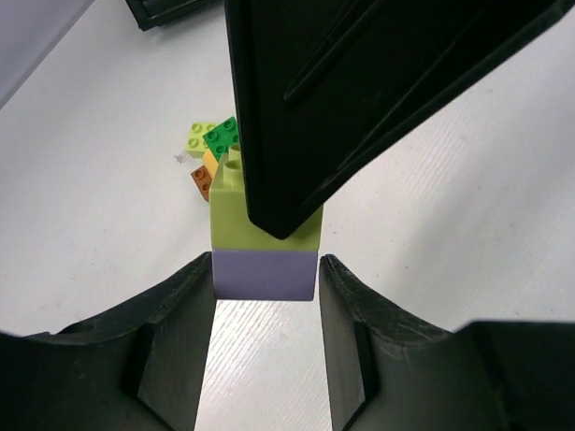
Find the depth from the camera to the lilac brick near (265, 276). I'd estimate 0.116 meters.
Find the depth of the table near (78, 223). I'd estimate 0.382 meters.
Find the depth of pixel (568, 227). I'd estimate 0.294 meters.
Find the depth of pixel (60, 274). I'd estimate 0.370 meters.
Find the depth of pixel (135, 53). I'd estimate 0.431 meters.
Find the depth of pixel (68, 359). I'd estimate 0.046 meters.
